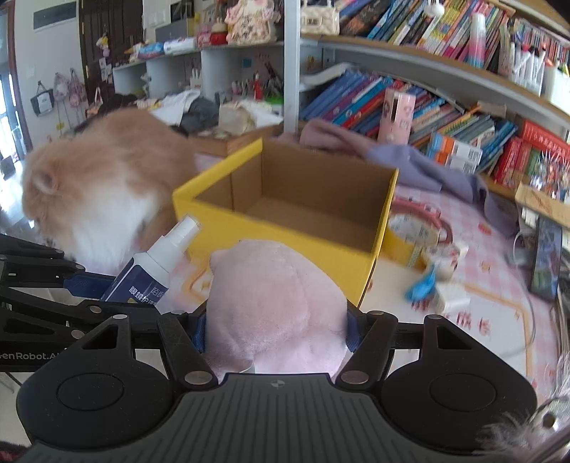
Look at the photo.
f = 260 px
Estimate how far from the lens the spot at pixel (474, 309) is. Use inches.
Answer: 11.8in
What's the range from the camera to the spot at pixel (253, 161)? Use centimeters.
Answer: 43.8cm
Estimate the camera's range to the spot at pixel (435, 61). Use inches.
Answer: 18.4in
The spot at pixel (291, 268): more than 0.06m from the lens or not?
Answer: yes
